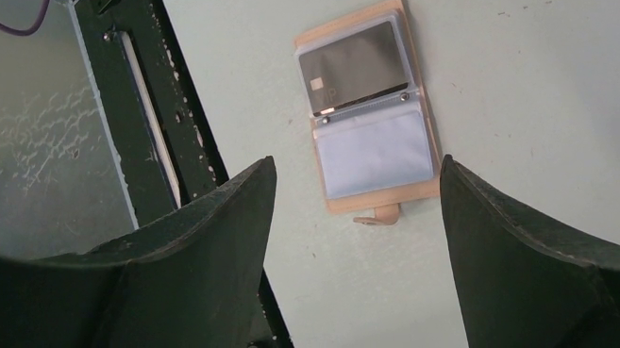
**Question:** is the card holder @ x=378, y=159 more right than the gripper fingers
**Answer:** yes

